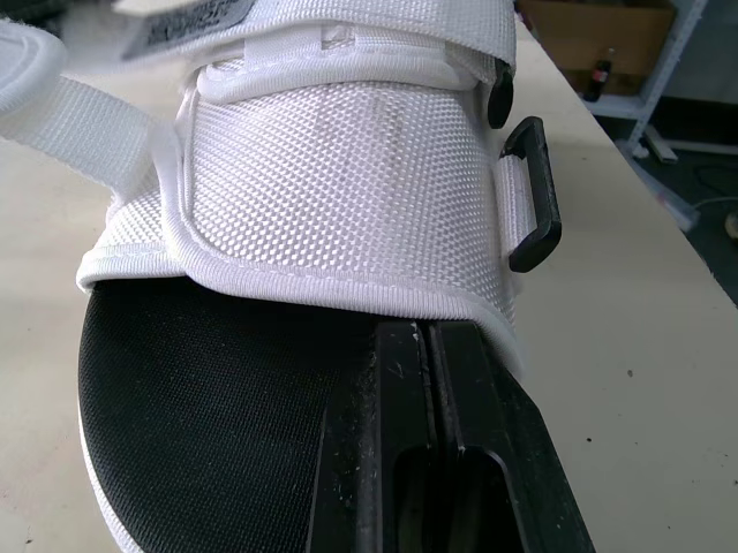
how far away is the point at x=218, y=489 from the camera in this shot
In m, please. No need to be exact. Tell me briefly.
In camera coordinates, the point at x=218, y=489 has a depth of 0.08 meters.
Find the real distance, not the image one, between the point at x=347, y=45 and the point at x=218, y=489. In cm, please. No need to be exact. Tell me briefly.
The distance of the point at x=347, y=45 from the point at x=218, y=489 is about 9 centimeters.
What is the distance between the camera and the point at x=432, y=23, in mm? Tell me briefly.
From the viewpoint of this photo, the point at x=432, y=23 is 104 millimeters away.
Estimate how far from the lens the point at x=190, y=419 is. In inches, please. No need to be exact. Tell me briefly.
The point at x=190, y=419 is at a depth of 4 inches.
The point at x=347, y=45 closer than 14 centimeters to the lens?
Yes
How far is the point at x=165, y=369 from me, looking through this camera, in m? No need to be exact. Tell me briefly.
The z-distance from the camera to the point at x=165, y=369 is 0.10 meters.
